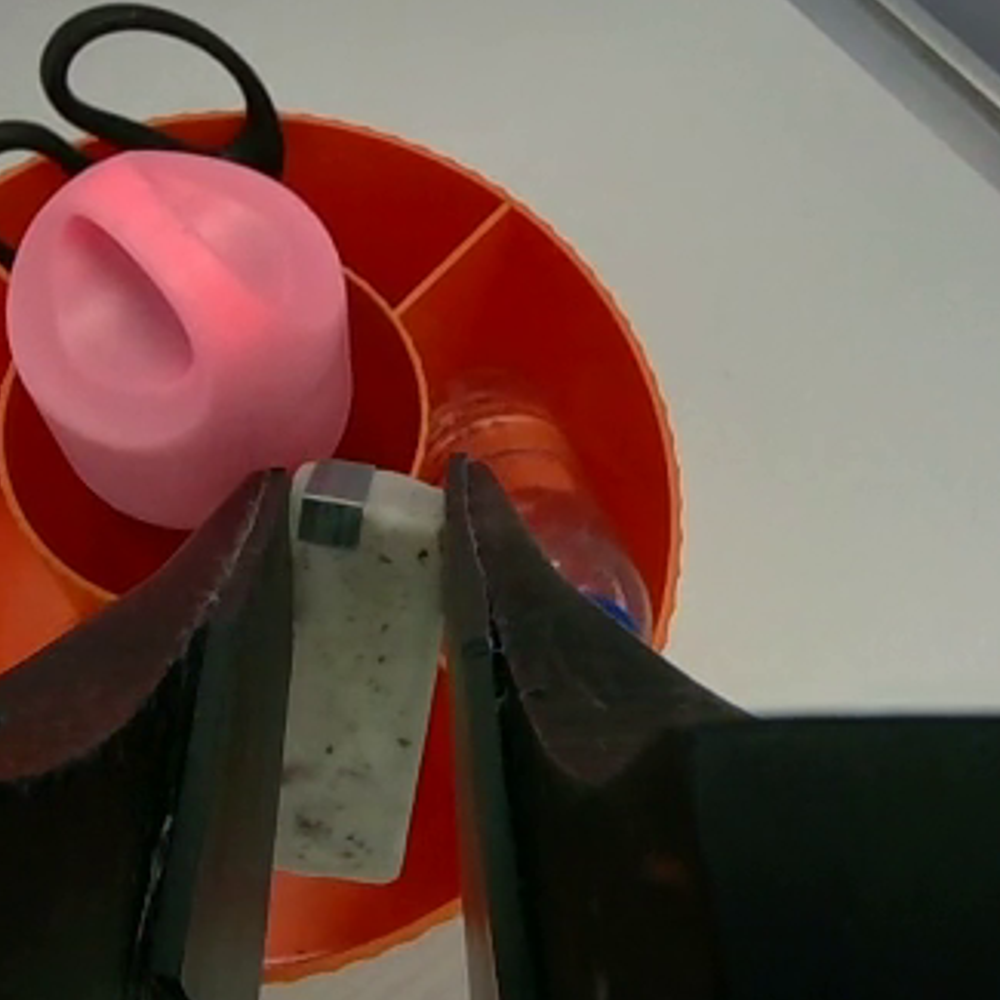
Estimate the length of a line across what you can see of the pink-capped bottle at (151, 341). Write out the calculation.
Actual size ~ 4.0 cm
Edge pixels: (36, 403), (334, 243)
Size in pixels = sqrt((334 - 36)**2 + (403 - 243)**2) = 338 px
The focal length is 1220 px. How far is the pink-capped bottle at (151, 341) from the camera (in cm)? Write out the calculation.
Distance = focal length * actual size / size in pixels = 1220 * 4.0 / 338 = 14.4 cm
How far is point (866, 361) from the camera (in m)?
0.322
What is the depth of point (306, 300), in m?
0.143
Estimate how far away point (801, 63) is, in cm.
37.2
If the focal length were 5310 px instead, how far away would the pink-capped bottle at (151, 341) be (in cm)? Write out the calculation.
Distance = focal length * actual size / size in pixels = 5310 * 4.0 / 338 = 62.8 cm
